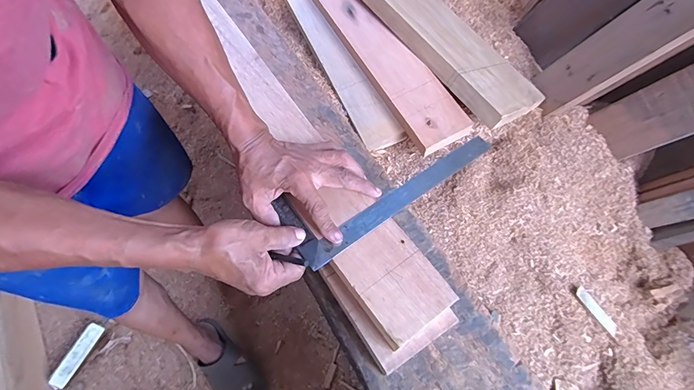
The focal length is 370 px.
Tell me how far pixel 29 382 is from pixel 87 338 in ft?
0.454

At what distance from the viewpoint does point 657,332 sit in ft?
2.390

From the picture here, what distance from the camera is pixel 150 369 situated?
972mm

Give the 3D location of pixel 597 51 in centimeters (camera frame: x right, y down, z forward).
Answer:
(48.2, -27.7, 71.0)

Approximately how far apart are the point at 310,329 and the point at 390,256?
688 mm

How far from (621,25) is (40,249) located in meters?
0.920

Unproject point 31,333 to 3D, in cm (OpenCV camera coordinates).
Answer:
(-82.0, 35.9, 95.7)

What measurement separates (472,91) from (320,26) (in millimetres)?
397

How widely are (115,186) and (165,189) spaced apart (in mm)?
162

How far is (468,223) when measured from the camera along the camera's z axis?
2.275 ft

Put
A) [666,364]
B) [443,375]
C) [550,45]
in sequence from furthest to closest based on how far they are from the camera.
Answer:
[550,45] → [666,364] → [443,375]

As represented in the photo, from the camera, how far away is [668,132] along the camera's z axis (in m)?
0.659

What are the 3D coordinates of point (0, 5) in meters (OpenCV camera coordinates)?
(-0.234, -0.128, 0.249)

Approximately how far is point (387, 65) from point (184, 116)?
91.3 cm

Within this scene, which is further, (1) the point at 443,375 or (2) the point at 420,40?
(2) the point at 420,40

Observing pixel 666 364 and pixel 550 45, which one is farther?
pixel 550 45

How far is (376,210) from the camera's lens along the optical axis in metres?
0.463

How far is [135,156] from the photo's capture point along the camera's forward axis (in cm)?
63.0

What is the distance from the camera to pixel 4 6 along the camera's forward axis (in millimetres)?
253

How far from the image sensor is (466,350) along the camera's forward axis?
457 mm

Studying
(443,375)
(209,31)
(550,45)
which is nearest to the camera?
(209,31)

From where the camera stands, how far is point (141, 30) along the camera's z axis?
1.247 feet
